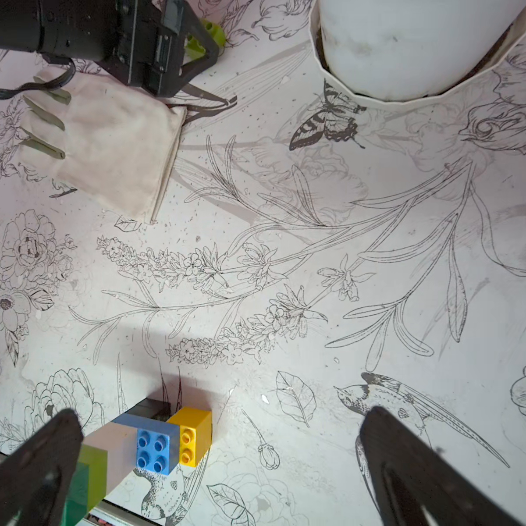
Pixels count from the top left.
**how much the gripper must go left-right, up-down and front-back for touching the beige cloth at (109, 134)?**
0.138 m to the left, 0.052 m up and 0.320 m forward

